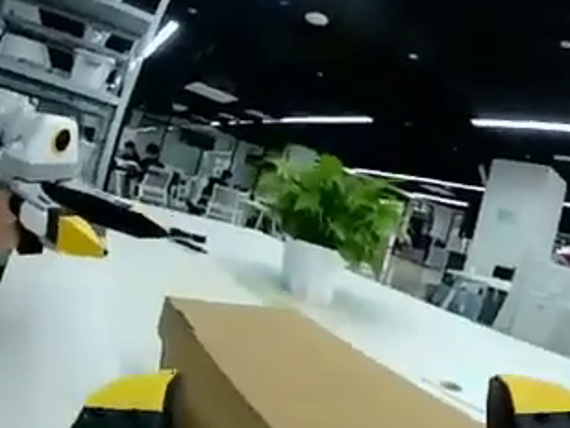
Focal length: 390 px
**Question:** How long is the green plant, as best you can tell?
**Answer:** Approximately 347 millimetres.

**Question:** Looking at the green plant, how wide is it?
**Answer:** Around 182 millimetres, I'd say.

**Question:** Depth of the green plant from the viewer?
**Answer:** About 872 millimetres from the camera.

